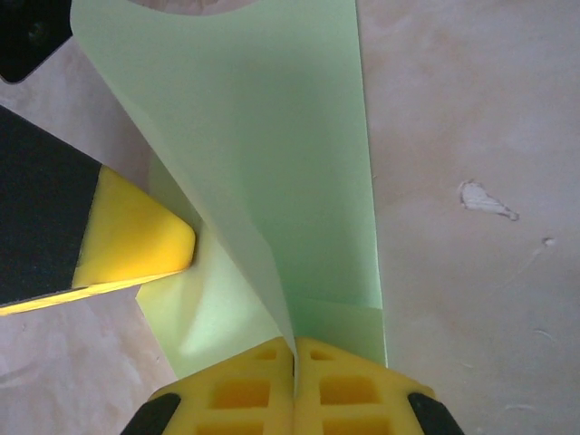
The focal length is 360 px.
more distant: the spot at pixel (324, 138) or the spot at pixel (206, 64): the spot at pixel (206, 64)
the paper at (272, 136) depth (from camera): 0.110 metres
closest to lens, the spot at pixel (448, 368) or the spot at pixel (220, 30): the spot at pixel (448, 368)
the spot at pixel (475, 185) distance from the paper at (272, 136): 0.059 metres
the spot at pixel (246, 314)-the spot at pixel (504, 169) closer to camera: the spot at pixel (504, 169)
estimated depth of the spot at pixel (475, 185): 0.077 metres
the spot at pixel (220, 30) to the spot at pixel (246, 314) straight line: 0.100 metres
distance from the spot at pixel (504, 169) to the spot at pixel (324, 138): 0.045 metres
